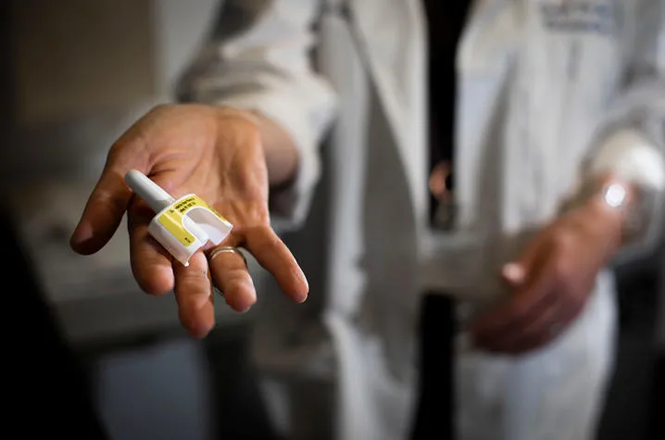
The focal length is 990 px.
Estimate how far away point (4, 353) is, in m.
0.69
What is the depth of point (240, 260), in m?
0.49
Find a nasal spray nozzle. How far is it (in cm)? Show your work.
Position in the image: (179, 219)
Edges: (125, 179), (218, 244)
Size in the image = √((218 - 125)² + (244 - 179)²) = 113 px
Physical size ≈ 5.6 cm
Depth = focal length × physical size / size in the image = 990 × 5.6 / 113 = 49.1 cm
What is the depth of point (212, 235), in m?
0.49
